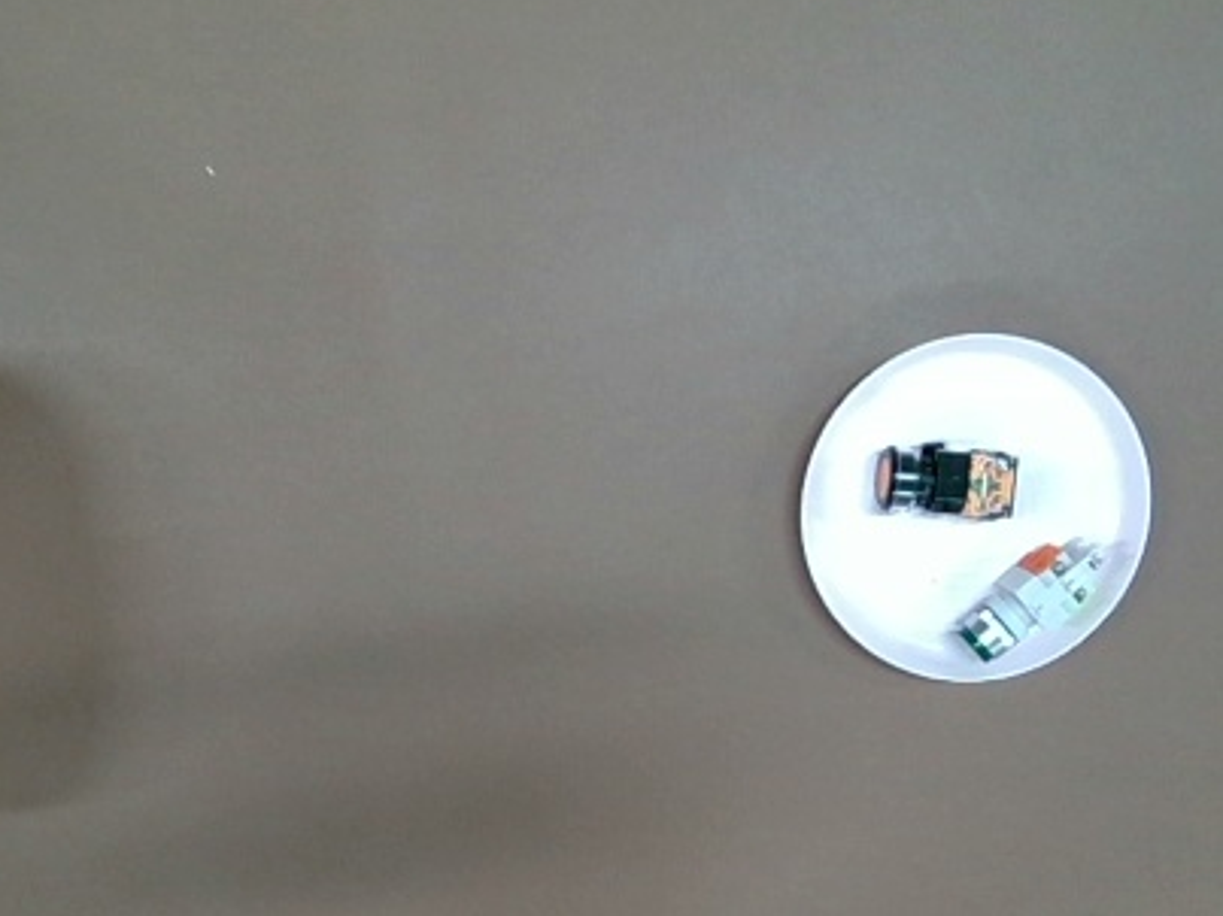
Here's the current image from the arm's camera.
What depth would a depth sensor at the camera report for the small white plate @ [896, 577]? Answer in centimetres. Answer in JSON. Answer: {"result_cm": 64}
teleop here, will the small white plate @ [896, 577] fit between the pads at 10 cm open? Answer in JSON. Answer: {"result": false}
